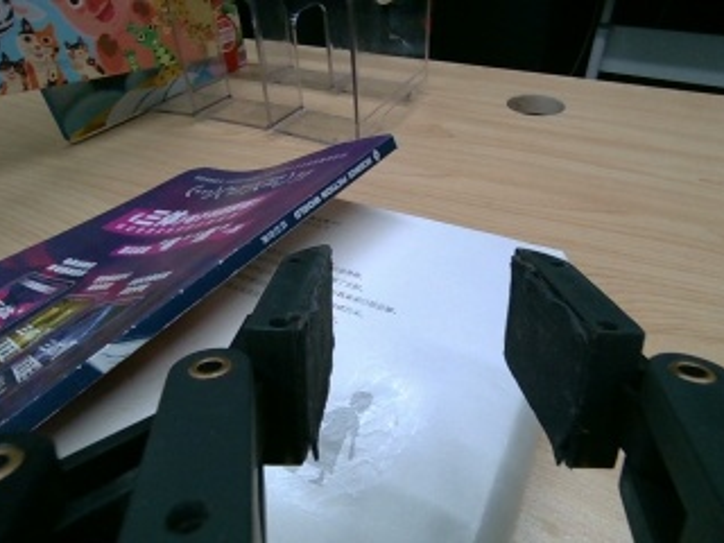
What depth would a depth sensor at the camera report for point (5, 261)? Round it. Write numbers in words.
Twenty-eight centimetres
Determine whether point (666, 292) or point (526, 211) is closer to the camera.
Point (666, 292)
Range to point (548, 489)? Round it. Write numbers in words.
Seventeen centimetres
